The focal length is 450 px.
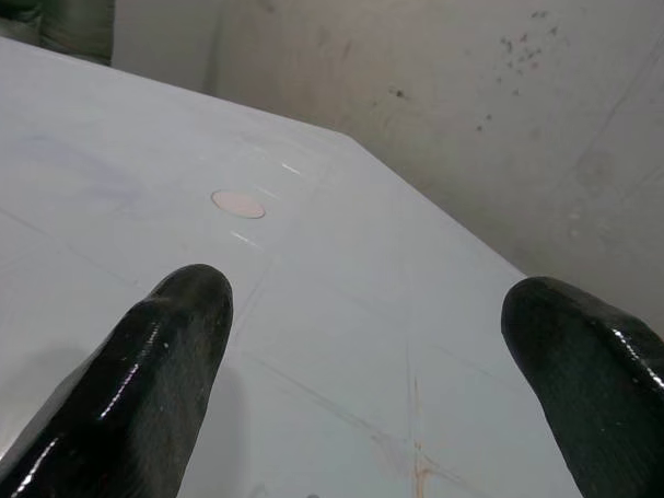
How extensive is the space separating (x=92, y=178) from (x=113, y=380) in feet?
1.081

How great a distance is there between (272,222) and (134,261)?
0.490 ft

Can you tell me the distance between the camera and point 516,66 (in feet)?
2.529

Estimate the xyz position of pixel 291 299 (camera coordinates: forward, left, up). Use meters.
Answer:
(0.303, 0.027, -0.034)

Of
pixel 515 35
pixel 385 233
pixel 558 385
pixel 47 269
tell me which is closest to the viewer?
pixel 558 385

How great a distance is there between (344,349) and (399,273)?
0.153 metres

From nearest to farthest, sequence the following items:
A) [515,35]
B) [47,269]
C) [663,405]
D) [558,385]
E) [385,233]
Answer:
1. [663,405]
2. [558,385]
3. [47,269]
4. [385,233]
5. [515,35]

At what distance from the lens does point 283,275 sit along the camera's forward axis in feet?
1.074

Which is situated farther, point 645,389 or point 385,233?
point 385,233

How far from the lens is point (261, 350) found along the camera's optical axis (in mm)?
245

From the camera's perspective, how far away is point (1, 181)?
290 mm

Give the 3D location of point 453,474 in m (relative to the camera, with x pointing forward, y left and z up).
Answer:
(0.221, -0.062, -0.114)

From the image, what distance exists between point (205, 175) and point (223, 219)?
0.089 metres

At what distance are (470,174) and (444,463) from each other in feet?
2.208

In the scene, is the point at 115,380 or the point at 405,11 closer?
the point at 115,380

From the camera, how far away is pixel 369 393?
0.250 meters

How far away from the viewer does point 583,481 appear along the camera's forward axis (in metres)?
0.075

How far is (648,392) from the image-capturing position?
6.2cm

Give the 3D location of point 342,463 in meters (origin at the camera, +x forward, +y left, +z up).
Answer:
(0.200, -0.005, -0.098)

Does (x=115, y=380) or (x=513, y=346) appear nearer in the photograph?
(x=115, y=380)

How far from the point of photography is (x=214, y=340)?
0.299 ft

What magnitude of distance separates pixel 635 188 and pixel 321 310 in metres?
0.533

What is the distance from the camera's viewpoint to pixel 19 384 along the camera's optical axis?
17.2 centimetres
